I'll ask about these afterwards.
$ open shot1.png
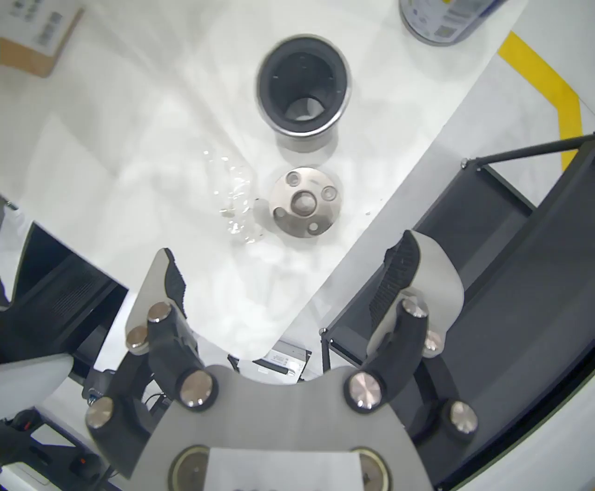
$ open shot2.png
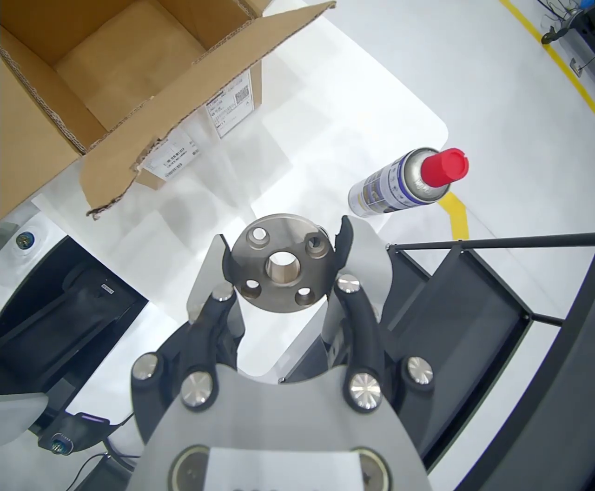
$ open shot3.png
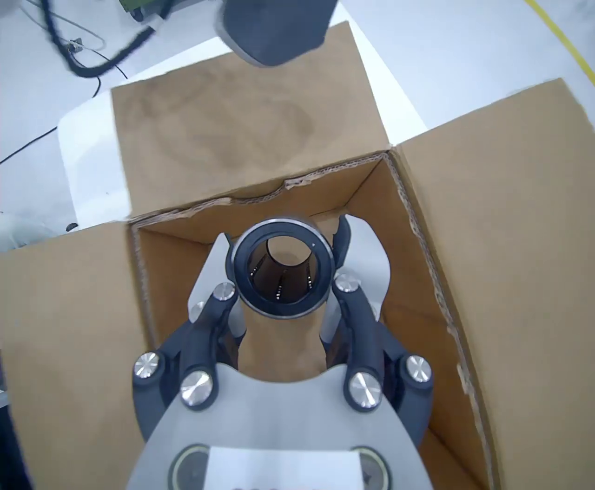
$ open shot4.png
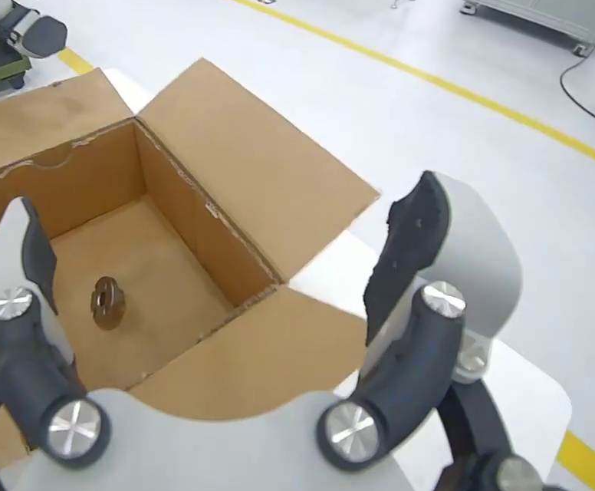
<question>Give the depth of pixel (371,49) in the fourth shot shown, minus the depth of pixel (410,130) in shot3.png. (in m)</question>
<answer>1.991 m.</answer>
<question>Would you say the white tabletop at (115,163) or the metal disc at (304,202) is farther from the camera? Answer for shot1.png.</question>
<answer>The white tabletop.</answer>
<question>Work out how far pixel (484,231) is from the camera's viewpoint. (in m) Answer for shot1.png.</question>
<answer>About 0.719 m.</answer>
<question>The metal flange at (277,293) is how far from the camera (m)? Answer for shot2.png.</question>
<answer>About 0.115 m.</answer>
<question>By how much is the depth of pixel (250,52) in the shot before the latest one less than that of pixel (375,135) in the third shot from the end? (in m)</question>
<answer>0.312 m.</answer>
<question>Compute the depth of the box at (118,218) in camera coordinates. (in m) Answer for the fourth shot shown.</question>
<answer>About 0.524 m.</answer>
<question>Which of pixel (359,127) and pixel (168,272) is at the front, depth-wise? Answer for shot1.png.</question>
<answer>Pixel (168,272).</answer>
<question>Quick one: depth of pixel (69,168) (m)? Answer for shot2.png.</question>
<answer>About 0.350 m.</answer>
